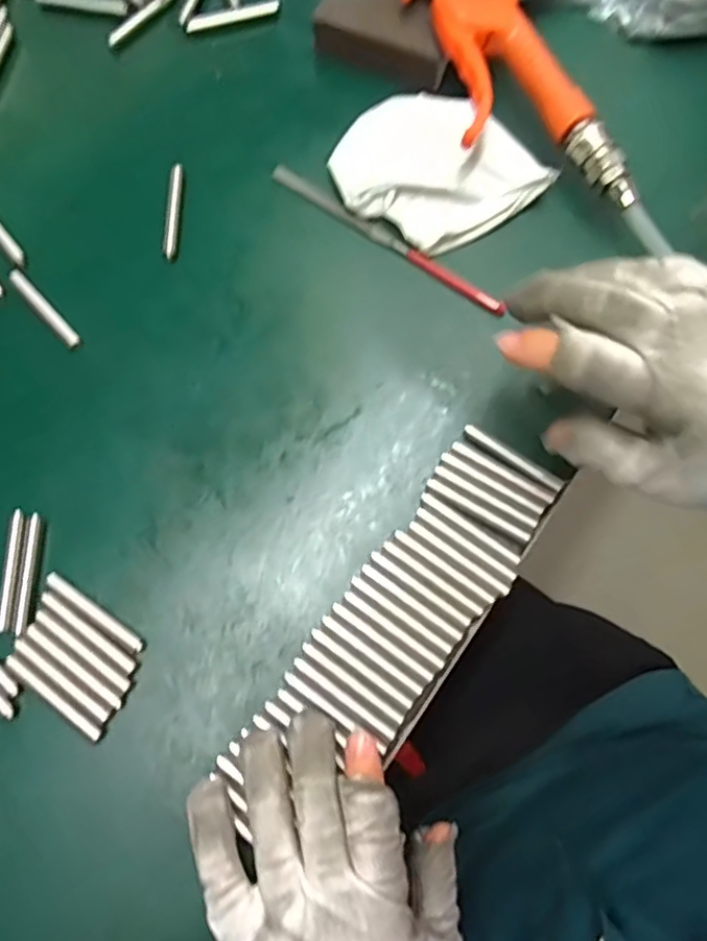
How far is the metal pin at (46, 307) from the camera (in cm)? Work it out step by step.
Endpoints: (10, 272), (78, 348)
Physical span: about 5.5 cm
Span in pixels = sqrt((78 - 10)^2 + (348 - 272)^2) = 102 px
Focal length: about 630 px
Distance = focal length * physical span / span in pixels = 630 * 5.5 / 102 = 34.0 cm
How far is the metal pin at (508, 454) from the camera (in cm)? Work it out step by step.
Endpoints: (463, 429), (562, 488)
Physical span: about 6.0 cm
Span in pixels = sqrt((562 - 463)^2 + (488 - 429)^2) = 115 px
Distance = focal length * physical span / span in pixels = 630 * 6.0 / 115 = 32.9 cm
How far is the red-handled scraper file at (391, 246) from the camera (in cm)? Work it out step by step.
Endpoints: (274, 170), (504, 315)
Physical span: about 15.7 cm
Span in pixels = sqrt((504 - 274)^2 + (315 - 170)^2) = 272 px
Distance = focal length * physical span / span in pixels = 630 * 15.7 / 272 = 36.4 cm
